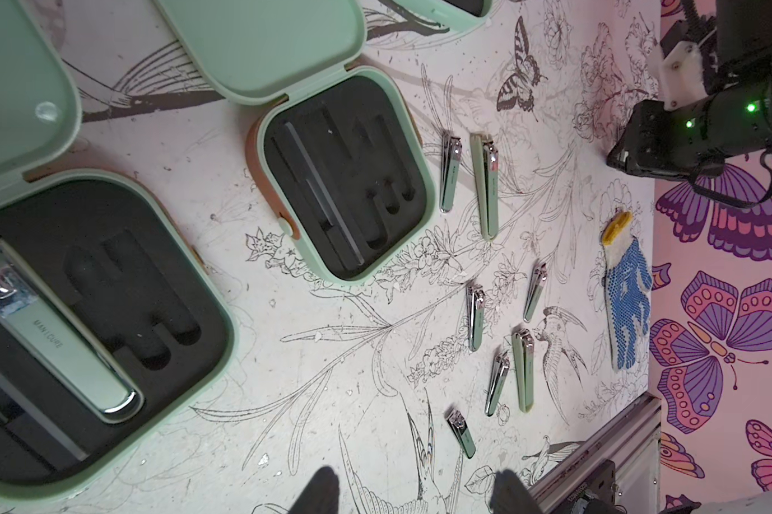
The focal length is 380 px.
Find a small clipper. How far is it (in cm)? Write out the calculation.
Pixel: (521, 338)
Edges: (522, 328), (522, 411)
Span in the image = 411 − 328 = 83 px
Real span ≈ 8.4 cm
Distance from the camera = focal length × real span ÷ span in the image = 380 × 8.4 ÷ 83 = 38.5 cm
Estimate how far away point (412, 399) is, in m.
0.301
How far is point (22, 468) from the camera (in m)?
0.153
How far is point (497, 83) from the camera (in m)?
0.340
